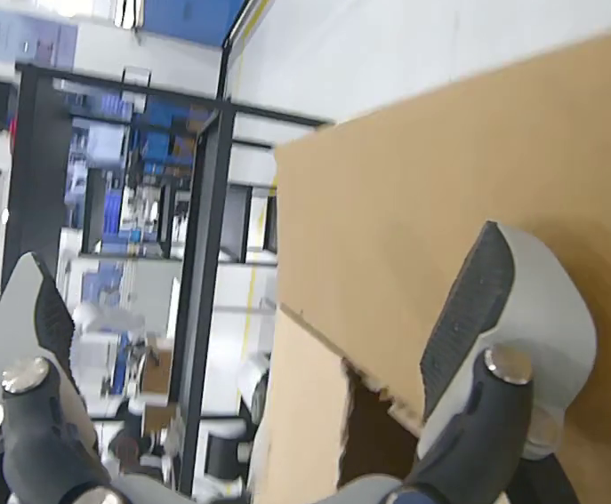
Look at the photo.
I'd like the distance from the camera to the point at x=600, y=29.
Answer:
Depth: 0.90 metres.
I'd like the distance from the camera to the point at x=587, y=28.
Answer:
Depth: 0.92 metres.
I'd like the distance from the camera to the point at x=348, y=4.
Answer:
Depth: 2.04 metres.
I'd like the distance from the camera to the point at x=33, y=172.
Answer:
Depth: 0.70 metres.
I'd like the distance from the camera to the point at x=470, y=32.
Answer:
Depth: 1.27 metres.
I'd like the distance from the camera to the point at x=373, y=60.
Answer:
Depth: 1.78 metres.
